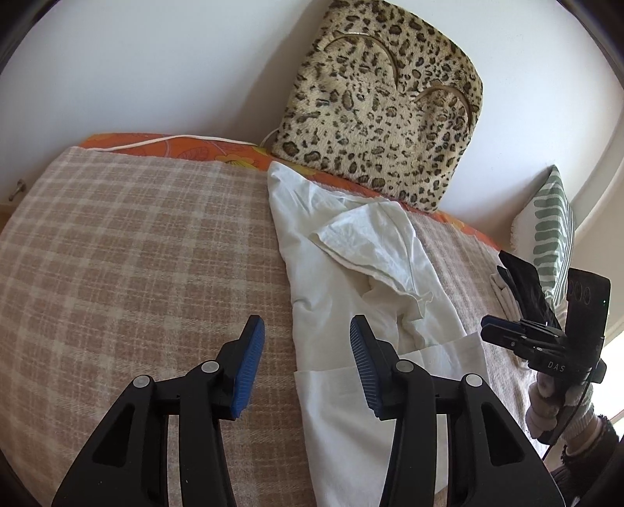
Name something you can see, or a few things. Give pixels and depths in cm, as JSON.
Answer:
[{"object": "checked blanket", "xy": [136, 253], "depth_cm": 16.5}]

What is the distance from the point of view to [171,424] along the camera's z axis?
10.3 centimetres

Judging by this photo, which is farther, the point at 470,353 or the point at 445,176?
the point at 445,176

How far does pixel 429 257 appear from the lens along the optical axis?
12.94 inches

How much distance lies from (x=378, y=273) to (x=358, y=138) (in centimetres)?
25.6

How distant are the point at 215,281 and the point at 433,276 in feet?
0.803

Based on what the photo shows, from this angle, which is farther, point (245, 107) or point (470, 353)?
point (245, 107)

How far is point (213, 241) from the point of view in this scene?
0.669ft

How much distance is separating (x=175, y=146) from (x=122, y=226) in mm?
174

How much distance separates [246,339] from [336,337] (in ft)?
0.341

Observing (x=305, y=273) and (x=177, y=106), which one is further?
(x=177, y=106)

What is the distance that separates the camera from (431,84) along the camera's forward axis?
0.301 m

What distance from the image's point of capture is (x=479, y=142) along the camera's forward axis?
17.60 inches

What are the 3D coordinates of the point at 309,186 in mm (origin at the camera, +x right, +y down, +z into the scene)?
(2, -88, 283)

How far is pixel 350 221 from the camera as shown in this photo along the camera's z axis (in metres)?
0.272

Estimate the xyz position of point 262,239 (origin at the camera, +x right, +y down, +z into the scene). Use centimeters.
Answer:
(-4.4, -1.8, 22.7)

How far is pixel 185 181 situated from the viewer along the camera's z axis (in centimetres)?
24.1

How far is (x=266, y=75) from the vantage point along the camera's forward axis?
12.72 inches
